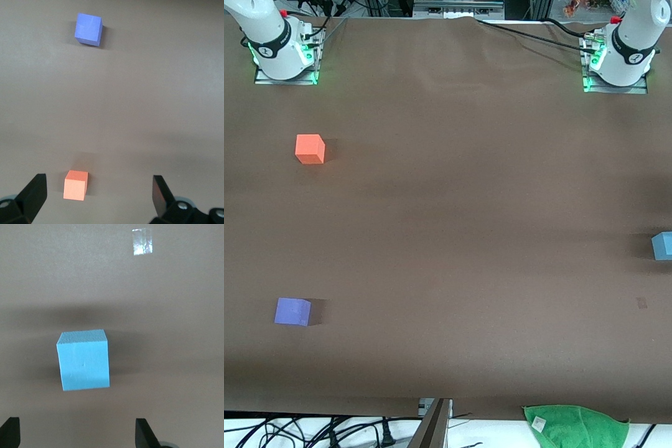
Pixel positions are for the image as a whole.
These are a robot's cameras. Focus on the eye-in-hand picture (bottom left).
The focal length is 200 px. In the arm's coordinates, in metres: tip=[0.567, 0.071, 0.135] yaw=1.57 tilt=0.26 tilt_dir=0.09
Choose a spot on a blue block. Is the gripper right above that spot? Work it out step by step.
Blue block: at (83, 360)
Going straight down, the gripper lands at: (80, 374)
Gap right in the picture ≈ 0.005 m
Gap up in the picture ≈ 0.019 m
Picture right, in the arm's axes = (cos(yaw), sin(yaw)) = (cos(1.57), sin(1.57)) = (0.001, 1.000)
Picture up, in the arm's axes = (-sin(yaw), cos(yaw)) = (-1.000, 0.001)
Move = gap right × picture right + gap up × picture up = 0.005 × (0.001, 1.000) + 0.019 × (-1.000, 0.001) = (-0.019, 0.005) m
Target = tip + move = (0.567, 0.071) + (-0.019, 0.005) = (0.548, 0.076) m
Distance to move = √((-0.019)² + 0.005²) = 0.01965 m
Lined up (within 0.02 m)? 0.01965 < 0.02, so yes
